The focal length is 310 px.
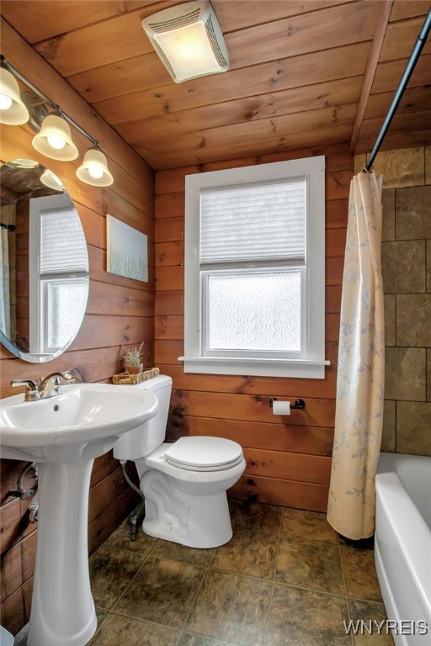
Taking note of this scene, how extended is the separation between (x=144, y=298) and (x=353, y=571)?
182 cm

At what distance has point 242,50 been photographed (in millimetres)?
1249

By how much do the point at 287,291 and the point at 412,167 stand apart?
0.95 m

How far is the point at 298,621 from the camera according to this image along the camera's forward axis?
118 cm

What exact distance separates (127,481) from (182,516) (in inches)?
13.7

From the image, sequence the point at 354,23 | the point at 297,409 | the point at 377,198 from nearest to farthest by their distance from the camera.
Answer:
the point at 354,23 < the point at 377,198 < the point at 297,409

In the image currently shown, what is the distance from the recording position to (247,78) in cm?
139

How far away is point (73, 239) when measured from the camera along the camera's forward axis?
1.43m

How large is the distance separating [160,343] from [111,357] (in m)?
0.48

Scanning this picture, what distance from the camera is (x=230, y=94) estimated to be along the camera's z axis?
4.88 ft

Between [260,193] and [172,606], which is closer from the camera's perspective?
[172,606]

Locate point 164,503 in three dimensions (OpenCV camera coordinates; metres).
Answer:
(-0.28, 0.98, 1.66)

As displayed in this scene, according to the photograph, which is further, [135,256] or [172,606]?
[135,256]

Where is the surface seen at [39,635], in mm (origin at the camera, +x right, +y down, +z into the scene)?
(-597, 1058, 1039)

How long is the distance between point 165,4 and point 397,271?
1591 mm

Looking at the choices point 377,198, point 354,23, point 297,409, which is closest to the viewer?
point 354,23

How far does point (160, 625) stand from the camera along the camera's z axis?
3.81 ft

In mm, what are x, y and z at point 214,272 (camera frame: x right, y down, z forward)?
(-8, -339, 2043)

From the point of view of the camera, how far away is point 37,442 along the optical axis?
2.60 ft

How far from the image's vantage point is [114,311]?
171 centimetres

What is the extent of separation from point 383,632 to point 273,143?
7.72 feet

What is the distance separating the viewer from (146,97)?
1503mm

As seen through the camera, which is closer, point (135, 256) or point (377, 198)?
point (377, 198)
